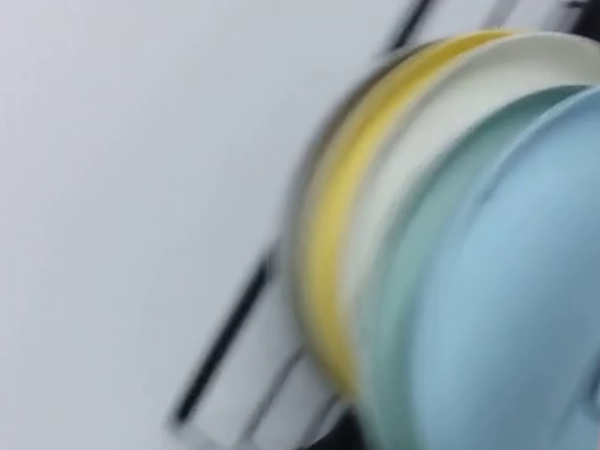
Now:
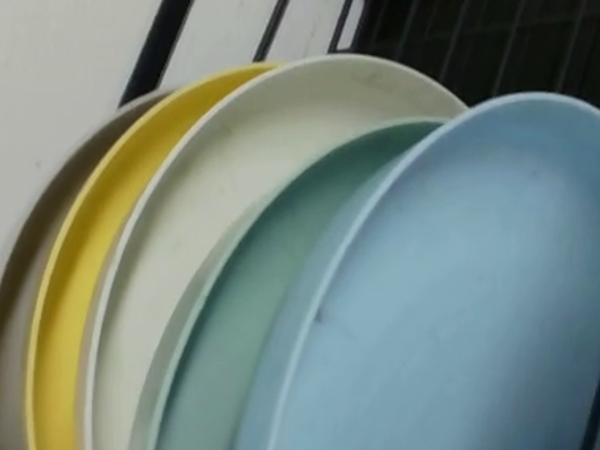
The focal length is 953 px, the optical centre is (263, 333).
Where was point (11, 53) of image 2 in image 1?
[330, 11]
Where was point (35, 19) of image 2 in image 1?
out of view
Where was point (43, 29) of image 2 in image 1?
out of view
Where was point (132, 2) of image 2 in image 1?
out of view
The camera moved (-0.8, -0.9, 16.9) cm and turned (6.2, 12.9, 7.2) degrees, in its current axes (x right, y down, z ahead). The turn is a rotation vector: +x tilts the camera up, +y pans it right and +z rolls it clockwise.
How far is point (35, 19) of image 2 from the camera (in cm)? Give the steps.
Match in image 1: out of view, so can't triangulate
Depth ≈ 35.7 cm
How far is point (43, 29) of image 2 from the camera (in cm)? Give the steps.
Match in image 1: out of view, so can't triangulate
Depth ≈ 35.9 cm
